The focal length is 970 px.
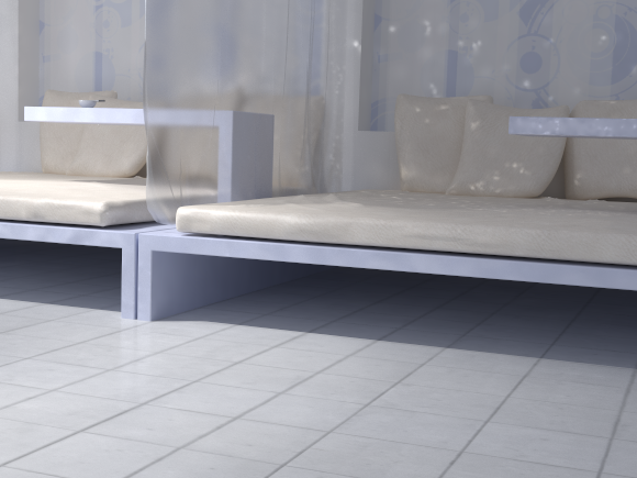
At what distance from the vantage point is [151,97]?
3395 mm

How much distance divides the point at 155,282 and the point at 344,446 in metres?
1.49

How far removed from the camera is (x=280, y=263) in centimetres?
433

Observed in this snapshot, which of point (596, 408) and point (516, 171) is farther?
point (516, 171)

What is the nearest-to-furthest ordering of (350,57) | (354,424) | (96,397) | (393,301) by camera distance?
(354,424), (96,397), (393,301), (350,57)

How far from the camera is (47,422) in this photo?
2.12m

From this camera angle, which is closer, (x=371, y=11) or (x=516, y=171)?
(x=516, y=171)

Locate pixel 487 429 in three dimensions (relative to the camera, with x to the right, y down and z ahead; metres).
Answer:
(0.38, 0.43, 2.18)

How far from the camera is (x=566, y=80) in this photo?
4919 millimetres

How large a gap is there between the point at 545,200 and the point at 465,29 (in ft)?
3.86

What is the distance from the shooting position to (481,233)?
9.51 ft

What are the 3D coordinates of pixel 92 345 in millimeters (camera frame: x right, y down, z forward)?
(-677, 320, 2919)

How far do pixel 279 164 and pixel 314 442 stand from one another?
98.5 inches

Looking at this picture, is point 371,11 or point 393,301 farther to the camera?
point 371,11

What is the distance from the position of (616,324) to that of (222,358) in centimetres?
158

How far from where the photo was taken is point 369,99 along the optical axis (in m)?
5.28

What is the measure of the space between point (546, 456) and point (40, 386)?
1241mm

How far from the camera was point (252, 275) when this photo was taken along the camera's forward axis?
407 cm

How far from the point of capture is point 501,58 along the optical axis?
198 inches

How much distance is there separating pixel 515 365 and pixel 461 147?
85.2 inches

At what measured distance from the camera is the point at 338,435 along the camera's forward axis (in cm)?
209

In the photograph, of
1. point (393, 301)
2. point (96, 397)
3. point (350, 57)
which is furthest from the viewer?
point (350, 57)

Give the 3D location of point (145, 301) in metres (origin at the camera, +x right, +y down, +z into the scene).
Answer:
(-0.59, 0.21, 3.34)
